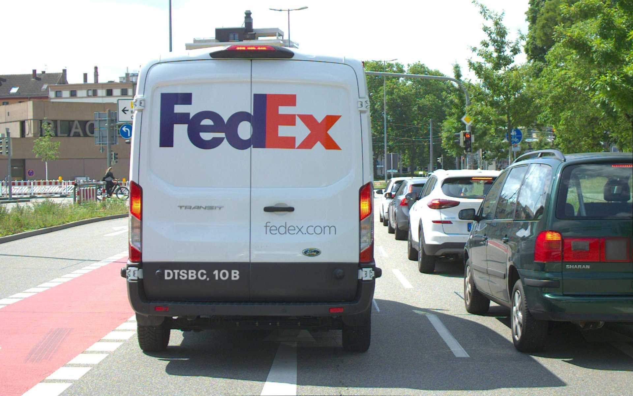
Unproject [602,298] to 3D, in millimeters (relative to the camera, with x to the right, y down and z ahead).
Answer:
(2305, 829, 9044)

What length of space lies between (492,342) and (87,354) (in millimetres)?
3731

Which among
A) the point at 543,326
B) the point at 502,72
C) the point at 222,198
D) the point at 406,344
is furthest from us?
the point at 502,72

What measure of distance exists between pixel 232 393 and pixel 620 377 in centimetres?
307

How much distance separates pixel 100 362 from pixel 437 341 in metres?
3.22

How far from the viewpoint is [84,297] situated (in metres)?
14.4

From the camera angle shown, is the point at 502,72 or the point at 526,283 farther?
the point at 502,72

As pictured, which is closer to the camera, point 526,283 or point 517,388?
point 517,388

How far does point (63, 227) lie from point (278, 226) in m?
21.3

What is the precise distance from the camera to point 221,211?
341 inches

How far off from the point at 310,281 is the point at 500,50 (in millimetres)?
24723

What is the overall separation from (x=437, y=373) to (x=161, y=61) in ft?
10.7

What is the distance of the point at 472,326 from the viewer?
464 inches

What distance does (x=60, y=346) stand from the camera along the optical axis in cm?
1023

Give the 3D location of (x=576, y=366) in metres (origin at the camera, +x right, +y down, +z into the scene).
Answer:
(2.16, 1.41, 9.30)

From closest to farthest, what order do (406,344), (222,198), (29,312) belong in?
1. (222,198)
2. (406,344)
3. (29,312)

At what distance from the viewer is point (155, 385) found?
8.48m

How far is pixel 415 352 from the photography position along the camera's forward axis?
1004 cm

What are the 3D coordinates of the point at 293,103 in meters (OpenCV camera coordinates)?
(-0.16, -0.69, 8.76)

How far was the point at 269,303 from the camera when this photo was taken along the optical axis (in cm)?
864

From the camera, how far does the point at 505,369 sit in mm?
9199

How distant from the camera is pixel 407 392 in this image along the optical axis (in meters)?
8.16

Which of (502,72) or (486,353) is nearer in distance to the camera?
(486,353)
